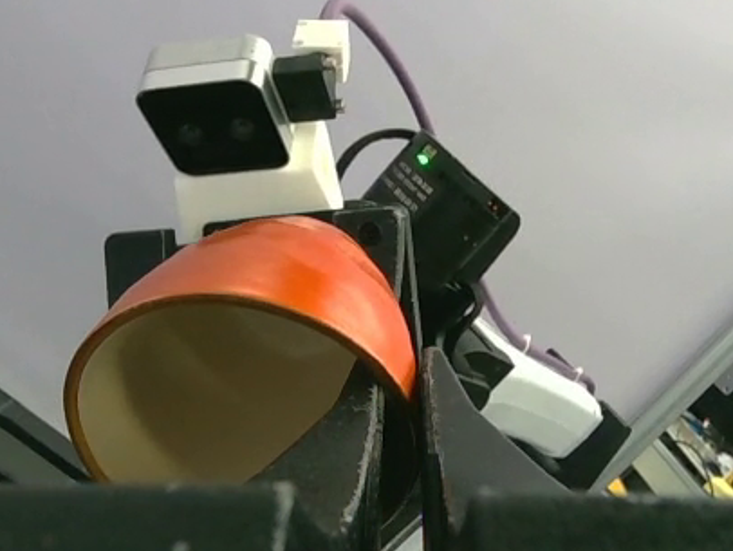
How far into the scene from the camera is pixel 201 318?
0.504 ft

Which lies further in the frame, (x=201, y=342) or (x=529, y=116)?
(x=529, y=116)

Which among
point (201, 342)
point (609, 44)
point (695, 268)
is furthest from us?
point (695, 268)

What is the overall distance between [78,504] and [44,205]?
2.863ft

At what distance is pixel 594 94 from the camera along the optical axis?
780 mm

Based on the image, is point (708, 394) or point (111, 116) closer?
point (111, 116)

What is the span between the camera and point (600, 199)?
0.808 metres

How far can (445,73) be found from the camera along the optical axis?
2.560 feet

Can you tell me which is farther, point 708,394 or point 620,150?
point 708,394

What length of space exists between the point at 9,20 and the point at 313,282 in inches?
31.87

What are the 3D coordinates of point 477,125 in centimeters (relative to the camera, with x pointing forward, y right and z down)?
(79.2, 12.6, -16.9)

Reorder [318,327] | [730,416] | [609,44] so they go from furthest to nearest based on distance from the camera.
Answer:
[730,416] > [609,44] > [318,327]

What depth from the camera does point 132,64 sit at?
0.790 m

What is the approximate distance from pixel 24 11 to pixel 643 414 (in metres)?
0.856

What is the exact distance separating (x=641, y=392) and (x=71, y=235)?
71.0 centimetres

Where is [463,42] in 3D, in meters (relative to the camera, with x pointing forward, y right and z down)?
(0.772, 0.107, -0.256)

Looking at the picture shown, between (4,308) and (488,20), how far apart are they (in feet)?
2.124

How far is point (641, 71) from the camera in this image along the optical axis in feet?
2.536

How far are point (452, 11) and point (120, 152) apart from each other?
400mm

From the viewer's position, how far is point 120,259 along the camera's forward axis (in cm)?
23.7

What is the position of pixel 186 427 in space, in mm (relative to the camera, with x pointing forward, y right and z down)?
(145, -36, 30)

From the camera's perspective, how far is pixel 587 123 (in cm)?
78.8

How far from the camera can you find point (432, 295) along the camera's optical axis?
341mm
